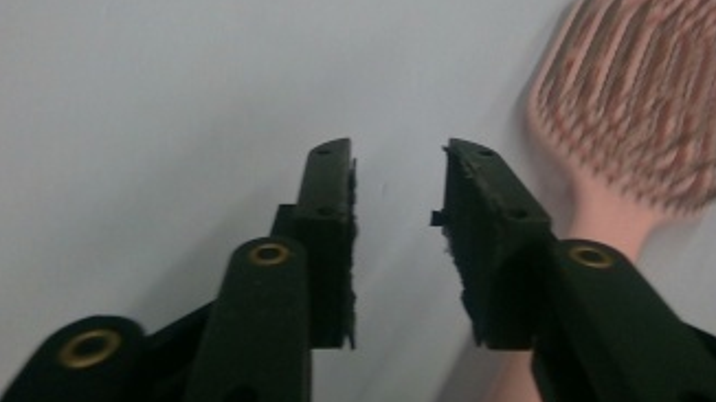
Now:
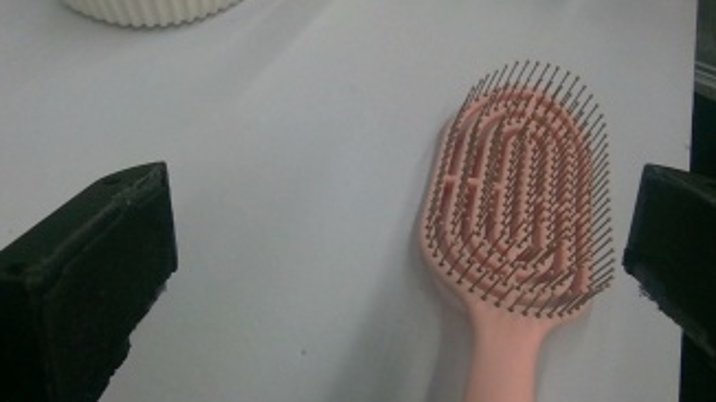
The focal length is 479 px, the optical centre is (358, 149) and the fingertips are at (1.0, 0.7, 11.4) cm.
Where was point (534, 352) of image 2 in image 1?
[641, 238]
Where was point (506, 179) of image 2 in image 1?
[636, 67]
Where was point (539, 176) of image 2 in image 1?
[676, 71]
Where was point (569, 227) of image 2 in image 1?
[700, 130]
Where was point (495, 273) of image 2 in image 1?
[609, 156]
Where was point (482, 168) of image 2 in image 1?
[610, 52]
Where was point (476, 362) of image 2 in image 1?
[574, 233]
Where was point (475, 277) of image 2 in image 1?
[586, 155]
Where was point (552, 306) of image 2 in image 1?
[667, 201]
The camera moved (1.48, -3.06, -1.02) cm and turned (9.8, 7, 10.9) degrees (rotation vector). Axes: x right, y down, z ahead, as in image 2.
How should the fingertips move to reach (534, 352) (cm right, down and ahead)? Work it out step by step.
Same point in image 1: (641, 238)
Lens distortion: small
Without the rotation = (641, 238) rotated by (-9.8, -7, -10.9) degrees = (594, 268)
Shift in y = 268 - 352 = -84 px
Pixels from centre = 268 - 149 = 119 px
Depth = (focal length × move down - pixels from centre × move ahead) / shift = (479 × (-3.06) - 119 × (-1.02)) / (-84) = (-1465.74 - (-121.38)) / (-84) = -1344.36 / (-84) = 16.0 cm
Right of the camera = (x - centre x) × depth / focal length = (534 - 358) × 16.0 / 479 = 5.9 cm
Down from the camera = (y - centre y) × depth / focal length = (352 - 149) × 16.0 / 479 = 6.8 cm
From the fingertips = (right, down, depth) - fingertips = (5.9, 6.8, 16.0) - (1.0, 0.7, 11.4) = (4.9, 6.1, 4.6) cm
If I closed now, would that point be between the fingertips? no
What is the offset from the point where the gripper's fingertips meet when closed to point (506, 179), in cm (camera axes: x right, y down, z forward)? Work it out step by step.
Same point in image 1: (636, 67)
Lens distortion: small
Without the rotation = (636, 67) rotated by (-9.8, -7, -10.9) degrees = (547, 110)
Shift in y = 110 - 179 = -69 px
Pixels from centre = 110 - 149 = -39 px
Depth = (focal length × move down - pixels from centre × move ahead) / shift = (479 × (-3.06) - (-39) × (-1.02)) / (-69) = (-1465.74 - 39.78) / (-69) = -1505.52 / (-69) = 21.8 cm
Right of the camera = (x - centre x) × depth / focal length = (506 - 358) × 21.8 / 479 = 6.7 cm
Down from the camera = (y - centre y) × depth / focal length = (179 - 149) × 21.8 / 479 = 1.4 cm
From the fingertips = (right, down, depth) - fingertips = (6.7, 1.4, 21.8) - (1.0, 0.7, 11.4) = (5.7, 0.7, 10.4) cm
If I closed now, would that point be between the fingertips? no
